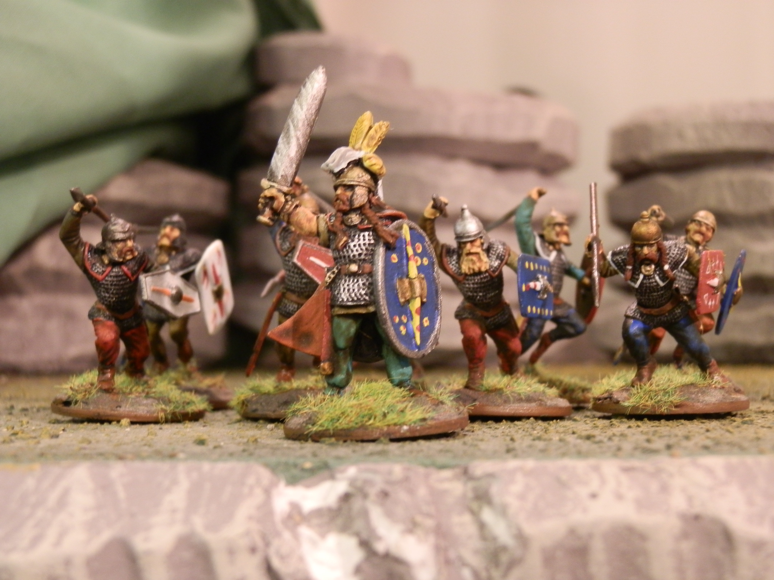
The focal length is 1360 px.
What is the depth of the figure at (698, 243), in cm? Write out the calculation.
Opposite edges: (716, 219), (673, 360)
True size ≈ 2.7 cm
Size in the image = √((716 - 673)² + (360 - 219)²) = 147 px
Depth = focal length × true size / size in the image = 1360 × 2.7 / 147 = 25.0 cm
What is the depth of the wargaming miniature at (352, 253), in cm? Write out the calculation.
Opposite edges: (318, 67), (398, 437)
True size ≈ 5.2 cm
Size in the image = √((398 - 318)² + (437 - 67)²) = 379 px
Depth = focal length × true size / size in the image = 1360 × 5.2 / 379 = 18.7 cm
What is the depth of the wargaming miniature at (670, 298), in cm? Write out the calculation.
Opposite edges: (657, 207), (657, 414)
True size ≈ 3.3 cm
Size in the image = 414 - 207 = 207 px
Depth = focal length × true size / size in the image = 1360 × 3.3 / 207 = 21.7 cm
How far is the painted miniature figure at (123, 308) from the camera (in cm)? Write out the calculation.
Opposite edges: (94, 195), (82, 418)
True size ≈ 3.6 cm
Size in the image = √((94 - 82)² + (418 - 195)²) = 223 px
Depth = focal length × true size / size in the image = 1360 × 3.6 / 223 = 22.0 cm
